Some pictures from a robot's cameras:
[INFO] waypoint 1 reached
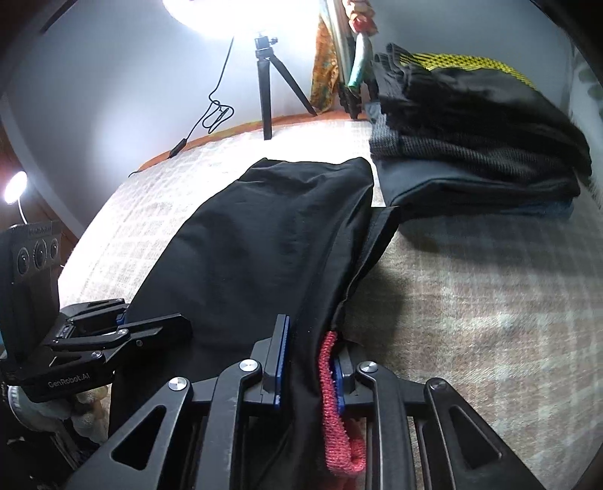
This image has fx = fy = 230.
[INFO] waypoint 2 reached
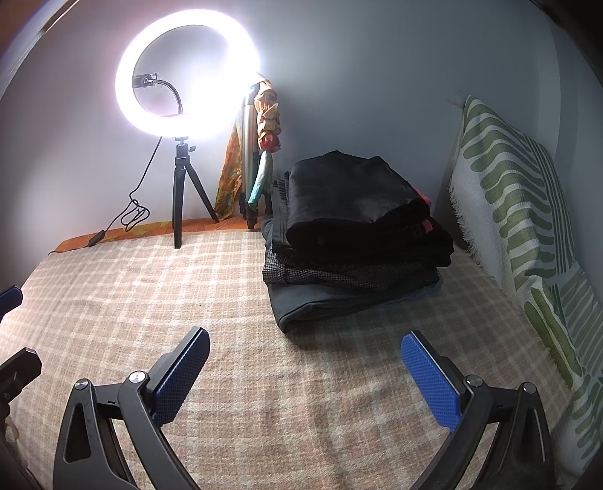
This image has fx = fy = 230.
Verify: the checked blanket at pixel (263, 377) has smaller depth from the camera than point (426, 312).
Yes.
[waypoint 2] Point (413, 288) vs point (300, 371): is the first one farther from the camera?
Yes.
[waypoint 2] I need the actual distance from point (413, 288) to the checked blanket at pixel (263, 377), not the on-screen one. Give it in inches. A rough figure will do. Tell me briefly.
Somewhere around 8 in.
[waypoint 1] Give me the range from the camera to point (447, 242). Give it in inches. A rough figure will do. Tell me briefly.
Roughly 7 in from the viewpoint.
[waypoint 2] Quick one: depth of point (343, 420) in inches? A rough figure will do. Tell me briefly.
Point (343, 420) sits about 7 in away.
